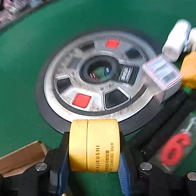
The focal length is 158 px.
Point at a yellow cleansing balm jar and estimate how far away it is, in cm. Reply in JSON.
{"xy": [95, 145], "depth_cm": 9.7}
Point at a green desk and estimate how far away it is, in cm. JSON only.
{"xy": [12, 76], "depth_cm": 30.1}
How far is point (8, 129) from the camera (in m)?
0.230
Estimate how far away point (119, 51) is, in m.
0.259
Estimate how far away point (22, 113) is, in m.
0.242
